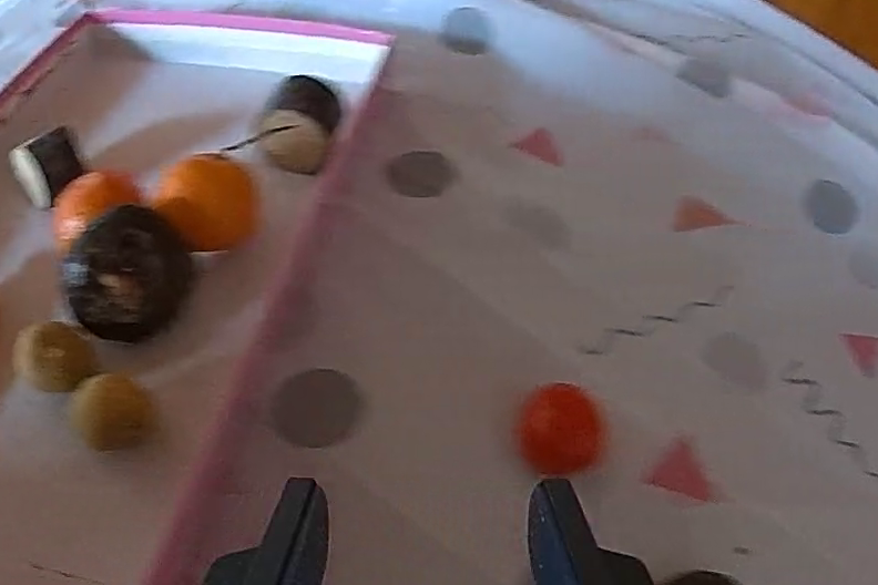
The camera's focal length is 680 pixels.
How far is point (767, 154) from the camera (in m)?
0.318
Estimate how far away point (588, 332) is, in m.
0.256
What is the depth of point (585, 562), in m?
0.092
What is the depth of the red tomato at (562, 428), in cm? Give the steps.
Physical span ≈ 2.8 cm
Edges: (517, 428), (603, 428)
Apparent span = 603 − 517 = 86 px
Distance from the camera = focal length × physical span / apparent span = 680 × 2.8 / 86 = 22.1 cm
